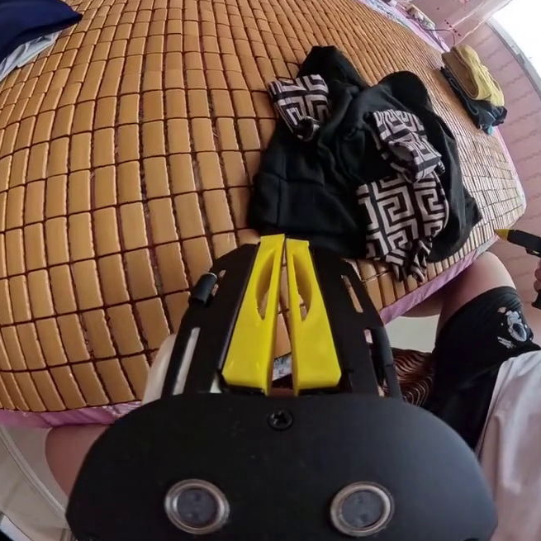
Question: Which is further into the scene, pixel <98, 173> or pixel <196, 325>?
Answer: Pixel <98, 173>

Question: What's the distance from my viewpoint to pixel <331, 128> (inches)? A rough figure will do.
Answer: 8 in

Question: is pixel <135, 298> closer than 9 in to the camera
Answer yes or no.
Answer: Yes

Question: What's the distance to pixel <215, 325> from the camera position (inches)? A rough figure will do.
Answer: 3 in

Question: depth from camera for pixel <399, 164>
Use inches. A rough figure will do.
Answer: 8 in

Question: Quick one: depth of pixel <315, 321> (inches)? A rough figure will do.
Answer: 3 in

